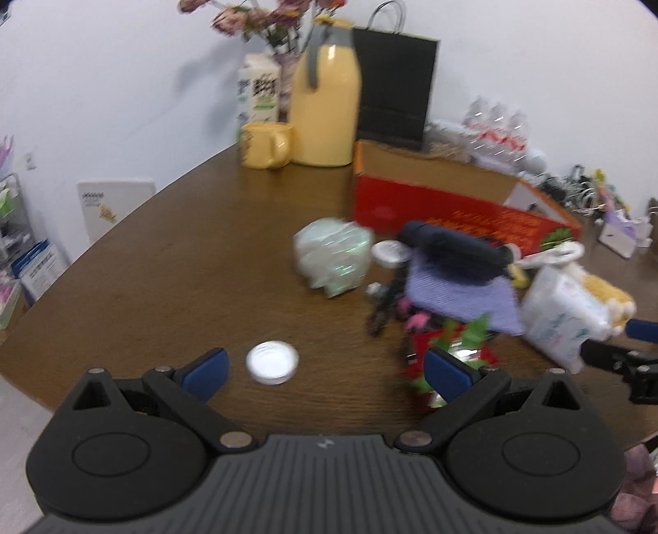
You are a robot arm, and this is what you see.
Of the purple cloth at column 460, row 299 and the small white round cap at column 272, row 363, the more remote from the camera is the purple cloth.
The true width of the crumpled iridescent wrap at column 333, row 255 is 62 mm.
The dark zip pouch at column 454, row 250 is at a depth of 212 mm.
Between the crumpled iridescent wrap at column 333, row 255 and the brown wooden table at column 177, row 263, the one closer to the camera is the crumpled iridescent wrap.
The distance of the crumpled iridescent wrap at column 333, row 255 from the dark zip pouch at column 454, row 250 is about 91 mm.
